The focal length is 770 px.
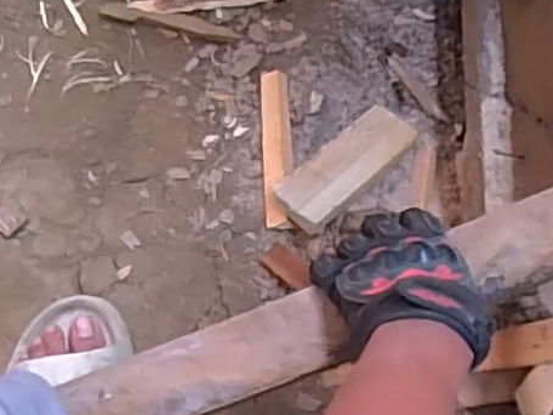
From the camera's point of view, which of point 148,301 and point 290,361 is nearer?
point 290,361

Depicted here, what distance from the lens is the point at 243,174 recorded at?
822mm

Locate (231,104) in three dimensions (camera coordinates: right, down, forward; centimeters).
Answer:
(-5.0, -11.3, 85.1)

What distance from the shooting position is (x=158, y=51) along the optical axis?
34.24 inches

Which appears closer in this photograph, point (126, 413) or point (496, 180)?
point (126, 413)

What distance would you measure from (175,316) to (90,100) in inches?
10.33

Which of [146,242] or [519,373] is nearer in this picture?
[519,373]

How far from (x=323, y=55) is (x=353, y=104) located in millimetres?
68

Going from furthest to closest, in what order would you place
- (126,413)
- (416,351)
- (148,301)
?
(148,301)
(126,413)
(416,351)

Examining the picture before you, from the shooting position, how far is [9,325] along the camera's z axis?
0.755m

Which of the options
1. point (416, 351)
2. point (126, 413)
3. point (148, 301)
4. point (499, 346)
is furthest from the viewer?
point (148, 301)

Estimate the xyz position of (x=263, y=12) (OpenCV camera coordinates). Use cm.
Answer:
(-1.5, -22.4, 88.2)

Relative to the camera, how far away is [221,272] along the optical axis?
78.6 cm

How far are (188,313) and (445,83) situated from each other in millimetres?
388

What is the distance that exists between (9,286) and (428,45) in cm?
53.2

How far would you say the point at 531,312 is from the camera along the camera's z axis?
69.8cm

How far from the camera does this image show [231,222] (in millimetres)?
801

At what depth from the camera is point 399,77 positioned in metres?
0.873

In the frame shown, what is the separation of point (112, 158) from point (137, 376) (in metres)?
0.313

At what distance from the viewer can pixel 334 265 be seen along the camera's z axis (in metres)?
0.568

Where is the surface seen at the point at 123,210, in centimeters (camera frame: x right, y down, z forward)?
(-16.1, 0.3, 80.3)

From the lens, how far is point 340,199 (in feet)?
2.555

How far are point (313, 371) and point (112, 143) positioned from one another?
385 mm
